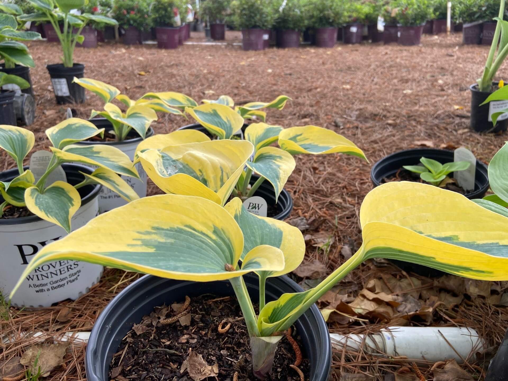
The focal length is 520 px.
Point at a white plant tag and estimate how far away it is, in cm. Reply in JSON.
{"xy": [467, 173], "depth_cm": 99.6}
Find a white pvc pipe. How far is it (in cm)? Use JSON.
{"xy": [416, 343], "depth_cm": 77.0}
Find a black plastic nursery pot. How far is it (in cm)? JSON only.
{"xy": [414, 159], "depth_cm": 109.1}
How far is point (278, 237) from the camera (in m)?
0.64
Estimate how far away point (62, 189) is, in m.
0.83
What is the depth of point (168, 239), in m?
0.53
